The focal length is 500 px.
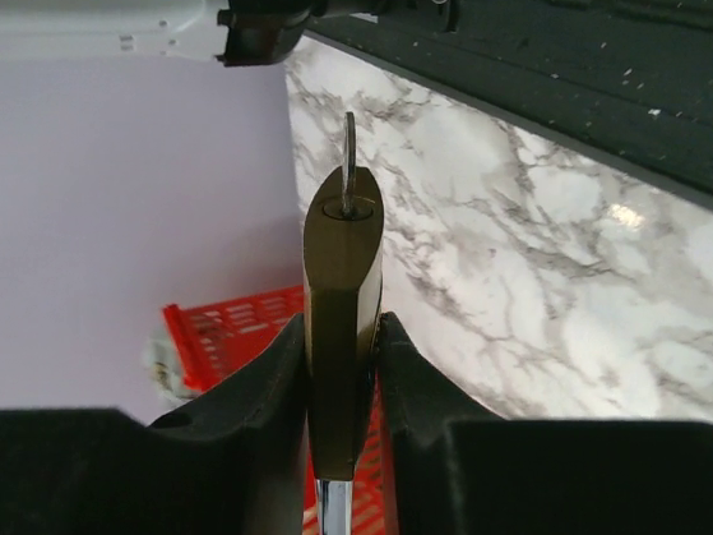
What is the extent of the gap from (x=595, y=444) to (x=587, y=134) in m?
0.31

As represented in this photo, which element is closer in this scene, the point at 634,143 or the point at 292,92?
the point at 634,143

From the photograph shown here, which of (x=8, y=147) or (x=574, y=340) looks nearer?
(x=574, y=340)

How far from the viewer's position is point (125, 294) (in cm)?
76.0

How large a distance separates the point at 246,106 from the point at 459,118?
0.41 m

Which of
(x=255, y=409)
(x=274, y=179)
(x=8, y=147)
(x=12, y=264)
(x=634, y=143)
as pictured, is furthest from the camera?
(x=274, y=179)

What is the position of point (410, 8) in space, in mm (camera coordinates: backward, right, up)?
(-390, 42, 205)

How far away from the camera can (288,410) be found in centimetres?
10.4

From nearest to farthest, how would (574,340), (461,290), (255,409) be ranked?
(255,409)
(574,340)
(461,290)

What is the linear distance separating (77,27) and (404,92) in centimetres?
25.7

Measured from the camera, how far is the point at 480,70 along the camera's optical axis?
1.171 ft

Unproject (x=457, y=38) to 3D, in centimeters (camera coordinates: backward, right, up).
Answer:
(-36.6, 7.5, 17.0)

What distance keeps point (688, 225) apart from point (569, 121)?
0.305 ft

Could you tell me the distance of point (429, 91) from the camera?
0.41m

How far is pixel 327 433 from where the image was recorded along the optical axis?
11.3 centimetres

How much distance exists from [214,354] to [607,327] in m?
0.48

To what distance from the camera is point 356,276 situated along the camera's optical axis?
9.4cm

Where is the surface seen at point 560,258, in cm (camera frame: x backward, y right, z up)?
(-34.6, 14.3, 0.6)

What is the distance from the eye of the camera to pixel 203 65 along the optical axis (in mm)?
649

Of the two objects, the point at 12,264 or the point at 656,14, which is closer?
the point at 656,14

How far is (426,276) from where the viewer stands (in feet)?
1.69

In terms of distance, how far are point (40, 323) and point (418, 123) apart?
0.61 m

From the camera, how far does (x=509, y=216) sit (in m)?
0.38
